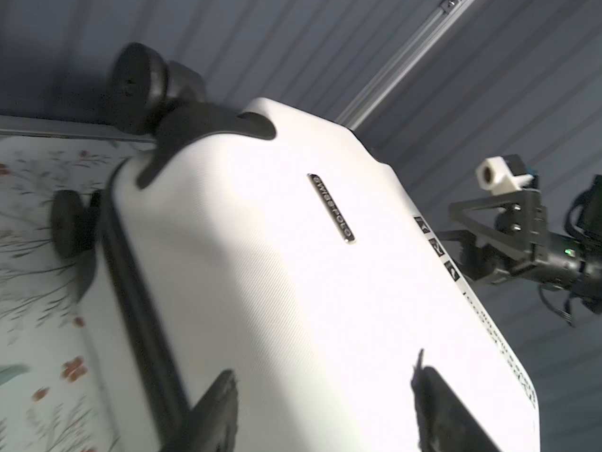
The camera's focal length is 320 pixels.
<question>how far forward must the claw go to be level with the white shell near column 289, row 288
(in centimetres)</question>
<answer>7.2 centimeters</answer>
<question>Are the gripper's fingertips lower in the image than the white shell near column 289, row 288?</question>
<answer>yes</answer>
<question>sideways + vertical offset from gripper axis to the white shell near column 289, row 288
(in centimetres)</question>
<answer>left 1.8 centimeters / down 2.6 centimeters</answer>
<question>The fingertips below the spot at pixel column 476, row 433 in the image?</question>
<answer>no</answer>
